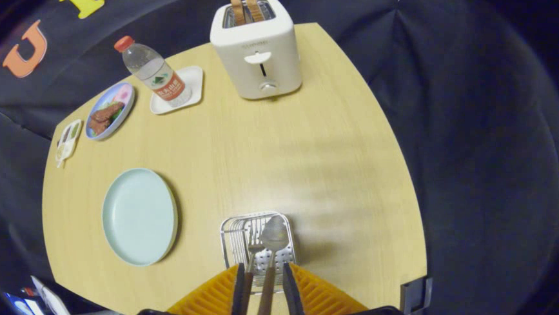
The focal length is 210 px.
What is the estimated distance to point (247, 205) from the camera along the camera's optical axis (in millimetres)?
312

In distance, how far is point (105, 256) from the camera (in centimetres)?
28.9

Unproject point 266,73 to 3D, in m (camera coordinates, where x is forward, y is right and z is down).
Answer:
(0.311, -0.018, -0.156)

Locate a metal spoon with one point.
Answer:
(274,234)

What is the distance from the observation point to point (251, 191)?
1.058 feet

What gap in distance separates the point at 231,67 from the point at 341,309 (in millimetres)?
348

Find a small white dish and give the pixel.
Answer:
(67, 141)

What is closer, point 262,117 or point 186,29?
point 262,117

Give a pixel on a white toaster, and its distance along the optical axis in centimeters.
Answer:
(259, 56), 26.7 centimeters

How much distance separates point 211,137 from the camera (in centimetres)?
37.5

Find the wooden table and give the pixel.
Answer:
(336, 173)

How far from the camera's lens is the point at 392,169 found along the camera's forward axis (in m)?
0.311

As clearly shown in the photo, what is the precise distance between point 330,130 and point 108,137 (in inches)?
21.94

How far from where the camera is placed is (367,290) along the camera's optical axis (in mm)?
227

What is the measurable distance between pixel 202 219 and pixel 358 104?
0.369 meters

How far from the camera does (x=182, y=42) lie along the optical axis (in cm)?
54.6

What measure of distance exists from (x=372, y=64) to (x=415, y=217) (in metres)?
0.738

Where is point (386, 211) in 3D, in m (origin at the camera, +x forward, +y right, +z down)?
(0.283, 0.169, 0.091)

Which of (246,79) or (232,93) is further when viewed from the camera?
(232,93)

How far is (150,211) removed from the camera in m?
0.319

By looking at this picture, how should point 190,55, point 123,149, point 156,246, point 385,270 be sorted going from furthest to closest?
1. point 190,55
2. point 123,149
3. point 156,246
4. point 385,270

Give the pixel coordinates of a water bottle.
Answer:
[155, 73]

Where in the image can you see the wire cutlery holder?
(232, 228)
